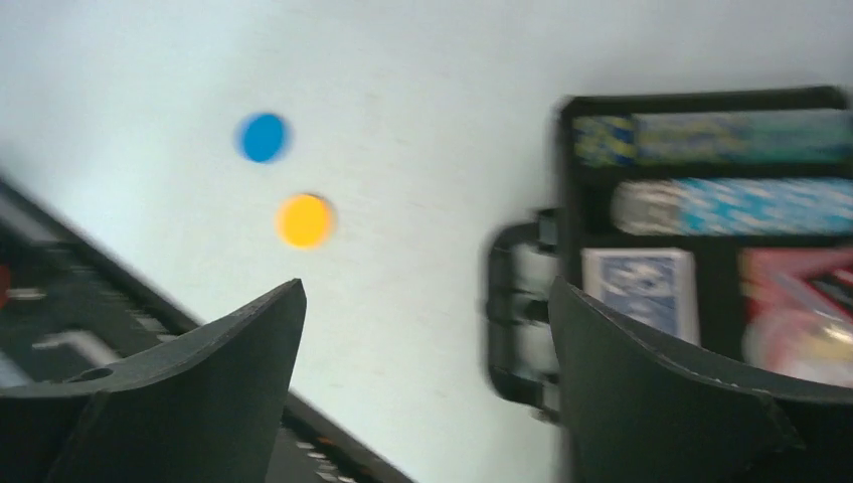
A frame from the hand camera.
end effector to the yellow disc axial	189 mm.
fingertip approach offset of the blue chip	266 mm.
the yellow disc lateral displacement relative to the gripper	Left: 116 mm.
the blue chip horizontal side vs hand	Left.
